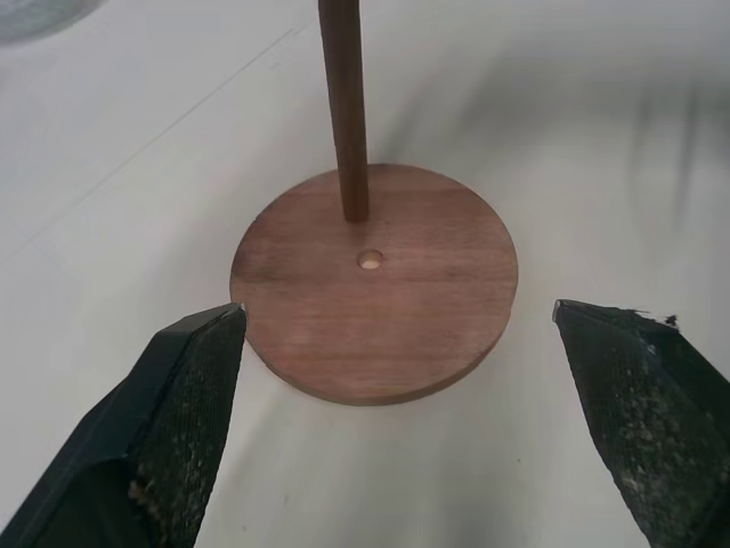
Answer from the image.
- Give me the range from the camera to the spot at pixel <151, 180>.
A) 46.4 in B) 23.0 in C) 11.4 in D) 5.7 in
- C)
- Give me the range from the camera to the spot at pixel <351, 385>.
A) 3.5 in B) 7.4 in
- B)
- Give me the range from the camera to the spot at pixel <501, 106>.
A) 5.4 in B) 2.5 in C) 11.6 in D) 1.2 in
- C)
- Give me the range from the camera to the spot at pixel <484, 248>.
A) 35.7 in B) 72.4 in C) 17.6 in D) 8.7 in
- D)
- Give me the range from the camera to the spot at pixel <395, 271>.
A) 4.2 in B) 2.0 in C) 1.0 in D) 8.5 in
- D)
